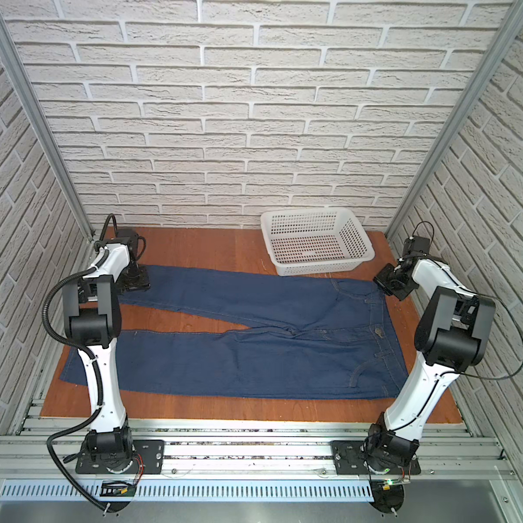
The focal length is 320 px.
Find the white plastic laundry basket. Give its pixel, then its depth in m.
(329, 240), 1.229 m
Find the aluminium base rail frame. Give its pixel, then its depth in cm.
(339, 449), 76.5 cm
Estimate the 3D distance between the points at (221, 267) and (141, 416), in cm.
53.9
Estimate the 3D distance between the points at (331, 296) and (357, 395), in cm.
32.6
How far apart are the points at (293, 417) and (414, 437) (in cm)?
27.9
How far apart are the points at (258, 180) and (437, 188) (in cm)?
58.1
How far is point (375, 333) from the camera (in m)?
0.957
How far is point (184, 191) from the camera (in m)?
1.141
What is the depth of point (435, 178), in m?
1.040
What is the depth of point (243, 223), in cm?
125.7
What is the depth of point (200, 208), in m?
1.199
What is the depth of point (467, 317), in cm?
58.9
